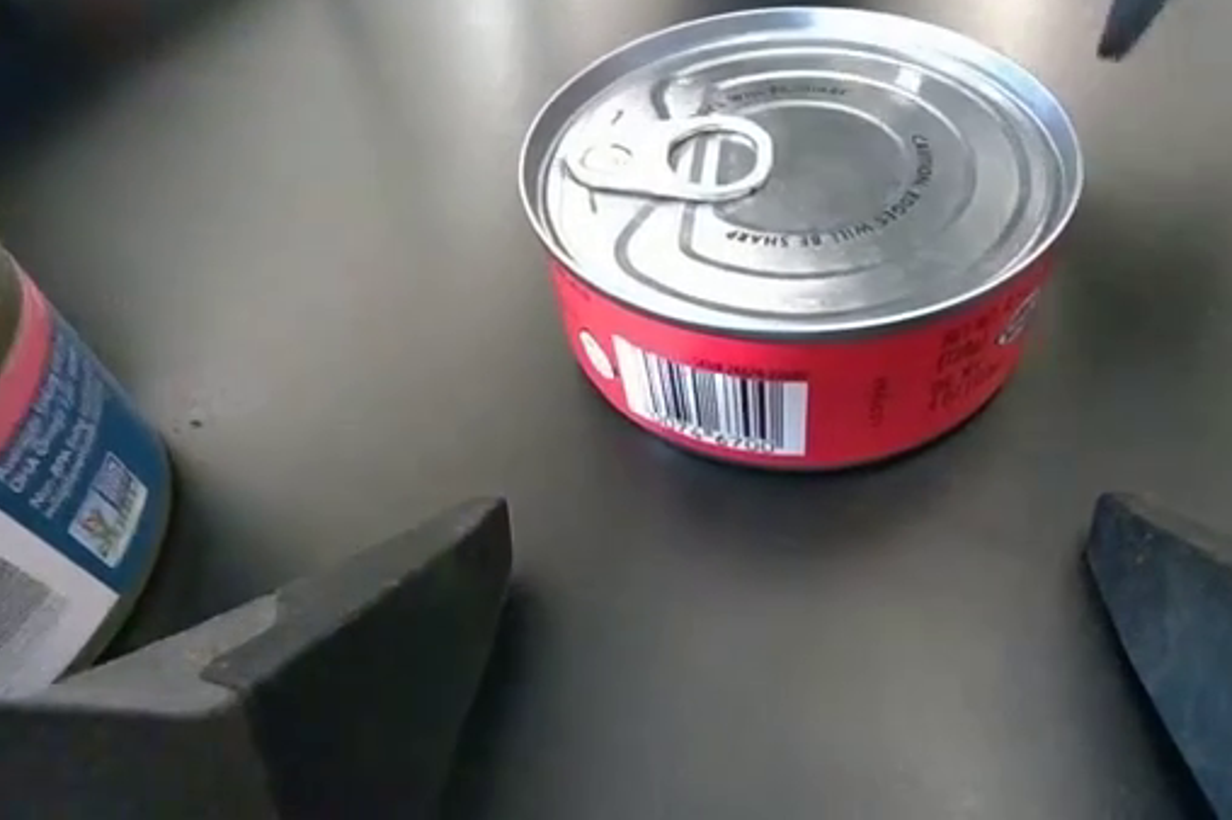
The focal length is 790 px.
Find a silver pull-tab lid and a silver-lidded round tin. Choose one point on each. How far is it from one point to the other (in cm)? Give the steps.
Silver pull-tab lid: at (622, 166), depth: about 12.0 cm
Silver-lidded round tin: at (806, 166), depth: about 11.9 cm
Difference in the image plane: about 2.8 cm
Depth difference = 12.0 - 11.9 = 0.1 cm
Distance = sqrt(difference in the image plane^2 + depth difference^2) = sqrt(2.8^2 + 0.1^2) = 2.8 cm
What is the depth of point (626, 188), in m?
0.12
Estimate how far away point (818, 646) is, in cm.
10.3
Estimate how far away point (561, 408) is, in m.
0.13
